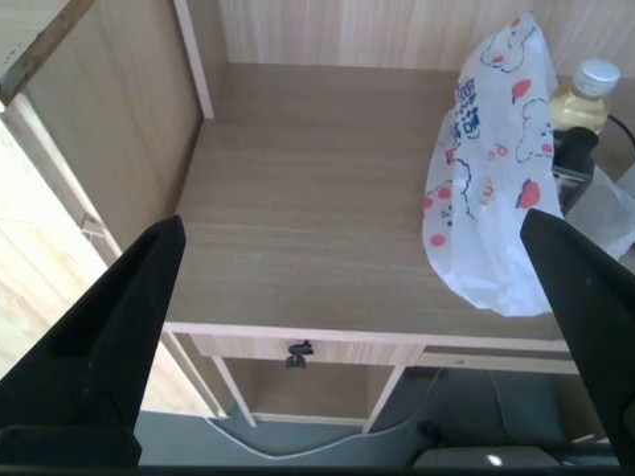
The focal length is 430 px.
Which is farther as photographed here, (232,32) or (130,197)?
(232,32)

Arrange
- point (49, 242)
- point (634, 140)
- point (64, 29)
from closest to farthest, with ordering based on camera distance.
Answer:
point (64, 29), point (49, 242), point (634, 140)

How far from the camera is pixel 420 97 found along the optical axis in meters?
0.703

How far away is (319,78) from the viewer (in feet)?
2.366

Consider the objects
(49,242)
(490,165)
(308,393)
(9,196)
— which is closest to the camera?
(9,196)

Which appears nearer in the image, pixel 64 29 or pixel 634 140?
pixel 64 29

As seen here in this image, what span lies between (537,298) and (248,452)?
0.835m

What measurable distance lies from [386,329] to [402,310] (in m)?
0.031

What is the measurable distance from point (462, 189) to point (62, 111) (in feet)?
1.296

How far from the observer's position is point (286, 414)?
3.245ft

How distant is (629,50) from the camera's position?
2.305 feet

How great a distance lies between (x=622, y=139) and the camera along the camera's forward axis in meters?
0.661

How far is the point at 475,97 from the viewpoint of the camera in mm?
521

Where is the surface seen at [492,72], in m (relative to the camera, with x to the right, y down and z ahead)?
(0.204, -0.194, 0.520)

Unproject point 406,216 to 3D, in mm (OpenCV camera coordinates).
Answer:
(111, -27, 561)

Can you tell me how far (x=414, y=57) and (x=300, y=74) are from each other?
0.186 m

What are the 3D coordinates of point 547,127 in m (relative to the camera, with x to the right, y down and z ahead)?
(0.222, -0.107, 0.433)

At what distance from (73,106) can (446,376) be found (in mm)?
1065

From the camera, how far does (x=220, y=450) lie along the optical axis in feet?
3.371

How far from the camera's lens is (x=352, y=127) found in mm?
655

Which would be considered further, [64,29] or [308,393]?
[308,393]

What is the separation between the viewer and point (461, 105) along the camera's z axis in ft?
1.770

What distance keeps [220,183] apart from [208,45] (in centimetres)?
19.7
